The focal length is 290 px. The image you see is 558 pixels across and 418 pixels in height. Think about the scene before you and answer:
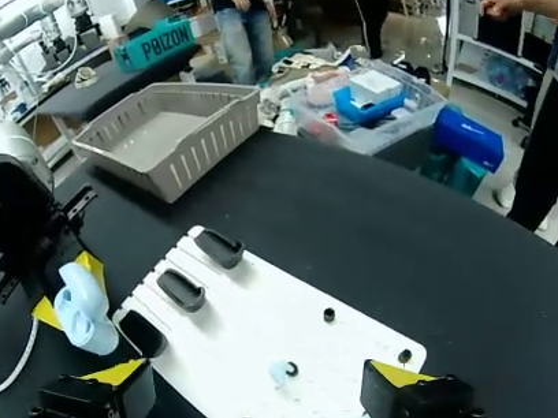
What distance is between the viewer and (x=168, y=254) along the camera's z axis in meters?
0.327

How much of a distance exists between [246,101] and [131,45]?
102.7cm

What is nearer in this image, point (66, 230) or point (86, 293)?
point (86, 293)

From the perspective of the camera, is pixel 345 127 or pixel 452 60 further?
pixel 452 60

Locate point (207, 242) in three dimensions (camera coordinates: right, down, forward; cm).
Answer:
(-7.5, 3.4, 29.5)

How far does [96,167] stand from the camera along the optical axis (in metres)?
0.541

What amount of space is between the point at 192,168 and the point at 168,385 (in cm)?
29.5

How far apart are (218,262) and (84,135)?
480 mm

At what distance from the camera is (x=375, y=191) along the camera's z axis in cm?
36.5

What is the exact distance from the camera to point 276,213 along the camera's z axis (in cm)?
35.9

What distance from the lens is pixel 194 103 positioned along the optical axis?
1.871 feet

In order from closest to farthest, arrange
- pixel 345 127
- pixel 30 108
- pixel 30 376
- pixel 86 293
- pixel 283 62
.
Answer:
1. pixel 86 293
2. pixel 30 376
3. pixel 345 127
4. pixel 283 62
5. pixel 30 108

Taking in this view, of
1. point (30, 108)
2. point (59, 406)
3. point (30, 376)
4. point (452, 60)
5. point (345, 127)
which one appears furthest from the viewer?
point (452, 60)

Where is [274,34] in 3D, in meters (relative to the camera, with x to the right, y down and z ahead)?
(-0.015, -1.887, 2.692)

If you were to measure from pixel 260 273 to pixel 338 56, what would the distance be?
1.312 m

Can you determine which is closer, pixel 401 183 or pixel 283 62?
pixel 401 183

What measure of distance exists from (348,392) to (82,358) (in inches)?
11.64

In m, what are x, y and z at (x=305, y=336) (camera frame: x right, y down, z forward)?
(0.025, 0.113, 0.239)

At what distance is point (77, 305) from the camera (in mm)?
136

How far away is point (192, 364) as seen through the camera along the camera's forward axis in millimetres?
232

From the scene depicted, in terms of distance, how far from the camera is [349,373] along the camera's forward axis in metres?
0.210

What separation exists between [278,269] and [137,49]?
1.284m

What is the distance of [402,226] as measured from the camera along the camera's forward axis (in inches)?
12.69
